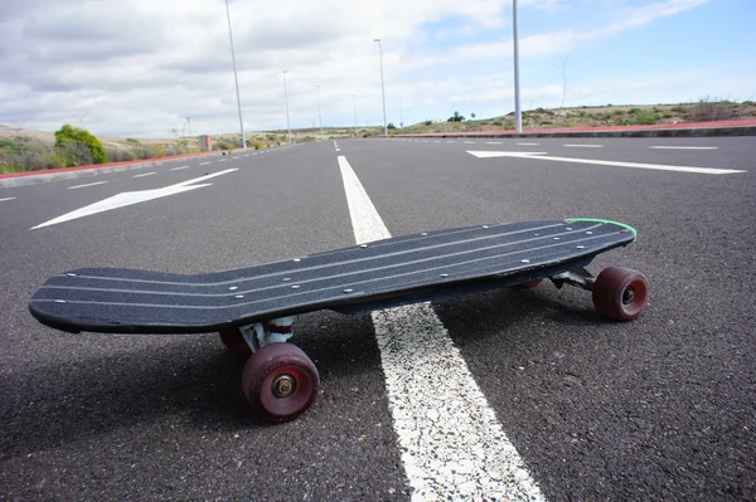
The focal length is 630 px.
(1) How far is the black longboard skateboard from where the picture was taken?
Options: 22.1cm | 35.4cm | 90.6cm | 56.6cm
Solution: 56.6cm
